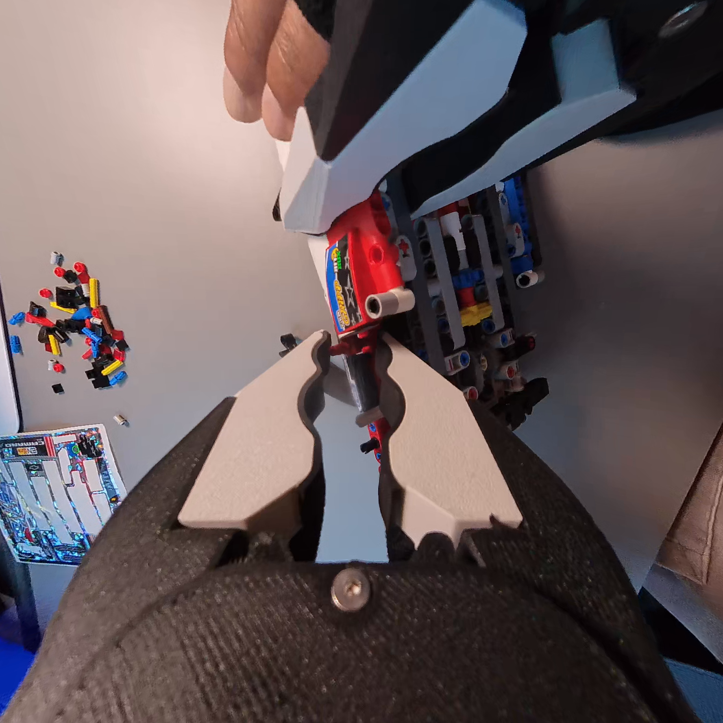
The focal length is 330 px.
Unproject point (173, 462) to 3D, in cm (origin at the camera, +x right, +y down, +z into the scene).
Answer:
(-4.3, 2.3, 7.4)

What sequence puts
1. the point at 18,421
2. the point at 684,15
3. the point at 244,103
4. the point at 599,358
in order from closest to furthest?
the point at 684,15 < the point at 244,103 < the point at 599,358 < the point at 18,421

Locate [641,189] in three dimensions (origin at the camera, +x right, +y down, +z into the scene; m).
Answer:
(0.150, -0.092, 0.181)

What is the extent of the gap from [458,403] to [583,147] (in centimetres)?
17.9

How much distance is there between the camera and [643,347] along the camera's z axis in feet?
0.650

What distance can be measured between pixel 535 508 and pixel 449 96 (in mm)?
83

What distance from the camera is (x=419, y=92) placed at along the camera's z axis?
0.061 meters

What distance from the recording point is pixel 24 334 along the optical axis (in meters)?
0.291

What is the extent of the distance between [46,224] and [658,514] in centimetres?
49.7

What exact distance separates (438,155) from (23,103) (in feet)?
1.072

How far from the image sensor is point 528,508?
0.219 ft

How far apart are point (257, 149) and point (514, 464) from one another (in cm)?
23.7

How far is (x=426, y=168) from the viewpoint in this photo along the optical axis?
11.2 cm

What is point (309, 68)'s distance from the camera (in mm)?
75

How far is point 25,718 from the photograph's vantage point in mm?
40

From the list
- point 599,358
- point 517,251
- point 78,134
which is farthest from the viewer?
point 78,134

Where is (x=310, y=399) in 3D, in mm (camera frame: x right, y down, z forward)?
(-16, 12, 101)

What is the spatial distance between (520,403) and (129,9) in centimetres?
33.7

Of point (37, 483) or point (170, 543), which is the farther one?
point (37, 483)

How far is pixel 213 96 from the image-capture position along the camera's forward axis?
0.695 feet

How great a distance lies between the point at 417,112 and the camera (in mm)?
67

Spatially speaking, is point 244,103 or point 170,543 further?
point 244,103

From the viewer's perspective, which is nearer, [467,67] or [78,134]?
[467,67]
